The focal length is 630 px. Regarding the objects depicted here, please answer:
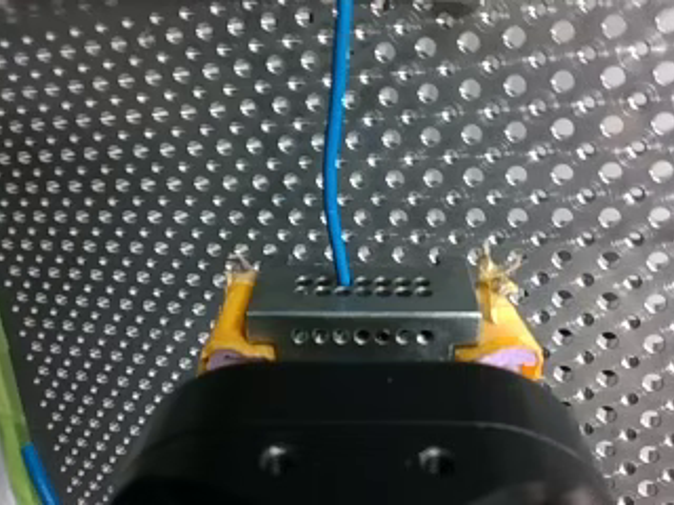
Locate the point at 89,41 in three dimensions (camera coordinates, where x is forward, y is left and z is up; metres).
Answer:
(0.374, 0.143, 0.123)

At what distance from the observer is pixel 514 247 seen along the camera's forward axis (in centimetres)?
30.0

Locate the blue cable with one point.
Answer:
[331,158]

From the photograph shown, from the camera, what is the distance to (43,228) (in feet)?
1.45

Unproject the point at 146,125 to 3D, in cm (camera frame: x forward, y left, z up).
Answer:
(37.4, 11.1, 7.4)

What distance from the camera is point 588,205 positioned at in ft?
0.92

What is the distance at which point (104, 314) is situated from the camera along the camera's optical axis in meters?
0.44

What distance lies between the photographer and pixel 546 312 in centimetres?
30.5

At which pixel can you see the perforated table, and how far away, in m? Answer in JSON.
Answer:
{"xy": [599, 158], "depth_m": 0.272}

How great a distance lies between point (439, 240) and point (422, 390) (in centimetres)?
23.8

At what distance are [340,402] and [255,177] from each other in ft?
0.93

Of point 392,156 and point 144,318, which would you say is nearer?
point 392,156

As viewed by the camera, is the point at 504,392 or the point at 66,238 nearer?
the point at 504,392

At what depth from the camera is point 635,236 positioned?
278 mm

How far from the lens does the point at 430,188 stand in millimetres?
310

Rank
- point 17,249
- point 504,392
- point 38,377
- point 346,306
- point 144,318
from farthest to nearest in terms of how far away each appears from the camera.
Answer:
point 38,377 → point 17,249 → point 144,318 → point 346,306 → point 504,392

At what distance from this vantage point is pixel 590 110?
0.878 ft

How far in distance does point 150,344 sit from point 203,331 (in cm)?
4.9

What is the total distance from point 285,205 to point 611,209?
168 millimetres

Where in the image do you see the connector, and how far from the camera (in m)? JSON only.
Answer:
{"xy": [359, 310], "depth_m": 0.116}
